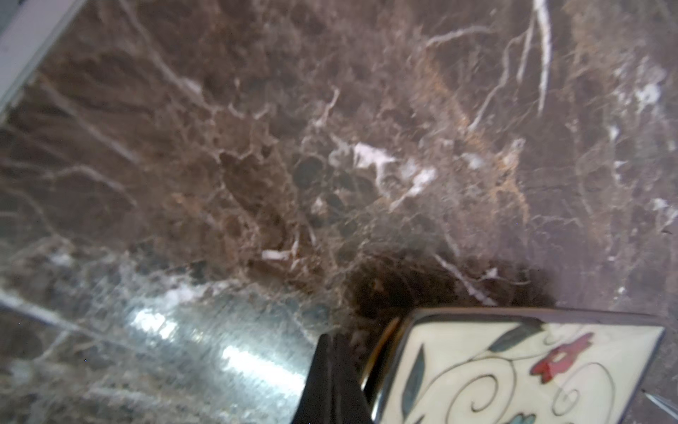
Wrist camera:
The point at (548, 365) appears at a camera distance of 0.127 meters.
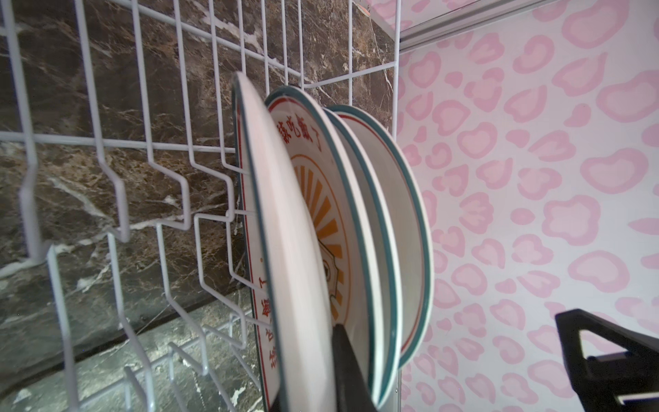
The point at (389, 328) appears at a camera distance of 0.089 meters.
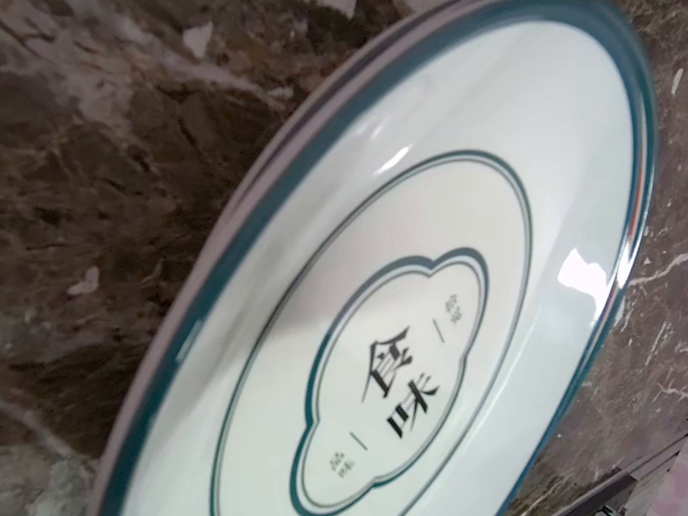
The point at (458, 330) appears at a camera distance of 0.169 meters.
